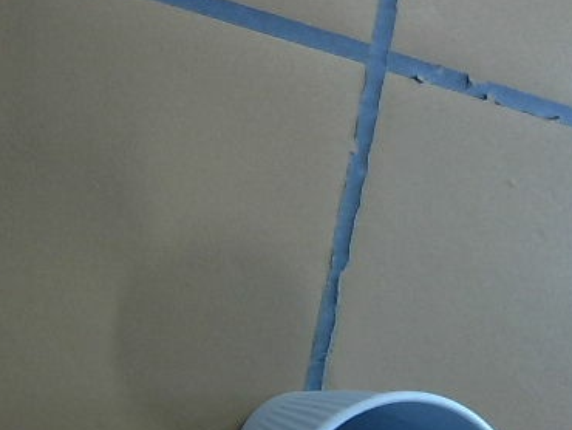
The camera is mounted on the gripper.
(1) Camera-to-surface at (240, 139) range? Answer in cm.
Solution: About 31.5 centimeters
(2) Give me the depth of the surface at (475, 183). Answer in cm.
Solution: About 34.6 centimeters
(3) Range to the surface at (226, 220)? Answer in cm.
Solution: About 31.0 centimeters
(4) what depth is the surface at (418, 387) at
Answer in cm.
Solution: About 32.7 centimeters
